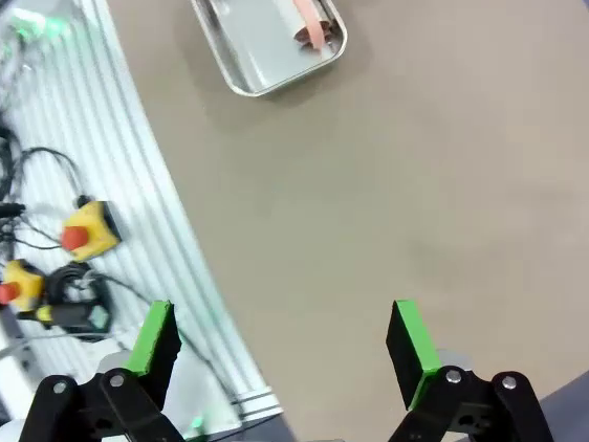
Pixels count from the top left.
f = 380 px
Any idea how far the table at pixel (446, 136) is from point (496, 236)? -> 5.0 inches
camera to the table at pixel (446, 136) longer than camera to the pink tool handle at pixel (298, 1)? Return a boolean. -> true
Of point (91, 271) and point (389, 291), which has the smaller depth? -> point (389, 291)
